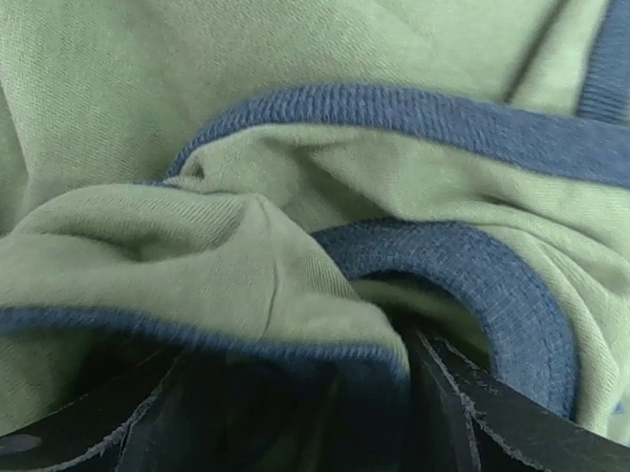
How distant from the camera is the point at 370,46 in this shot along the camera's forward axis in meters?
0.124

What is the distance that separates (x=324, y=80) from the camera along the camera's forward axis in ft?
0.411

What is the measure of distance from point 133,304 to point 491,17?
9.5 cm

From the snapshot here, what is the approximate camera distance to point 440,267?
11.8 centimetres

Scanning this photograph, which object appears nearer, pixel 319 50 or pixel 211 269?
pixel 211 269

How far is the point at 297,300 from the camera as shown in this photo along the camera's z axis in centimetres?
10.5

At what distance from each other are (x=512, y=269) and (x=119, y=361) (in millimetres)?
79

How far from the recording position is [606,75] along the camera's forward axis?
0.440 ft

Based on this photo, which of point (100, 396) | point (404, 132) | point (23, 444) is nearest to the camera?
point (23, 444)

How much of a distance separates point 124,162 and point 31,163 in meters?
0.019

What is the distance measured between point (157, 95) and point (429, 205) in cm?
6.1

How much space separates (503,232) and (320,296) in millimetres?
40

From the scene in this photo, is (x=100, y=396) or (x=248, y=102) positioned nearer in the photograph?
(x=100, y=396)

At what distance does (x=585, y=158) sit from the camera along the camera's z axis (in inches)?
4.88

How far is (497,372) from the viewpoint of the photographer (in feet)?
0.374

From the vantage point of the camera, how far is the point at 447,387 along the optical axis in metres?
0.096

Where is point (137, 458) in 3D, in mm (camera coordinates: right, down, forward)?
(-21, 27, 74)

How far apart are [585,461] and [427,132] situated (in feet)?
0.222

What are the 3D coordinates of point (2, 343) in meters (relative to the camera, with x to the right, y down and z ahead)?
(-0.054, 0.019, 0.106)

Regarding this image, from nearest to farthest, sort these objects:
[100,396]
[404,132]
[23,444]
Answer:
1. [23,444]
2. [100,396]
3. [404,132]

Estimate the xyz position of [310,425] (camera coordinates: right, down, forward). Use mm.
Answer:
(-1, 39, 126)

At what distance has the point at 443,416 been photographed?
93 millimetres

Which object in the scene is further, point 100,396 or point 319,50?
point 319,50
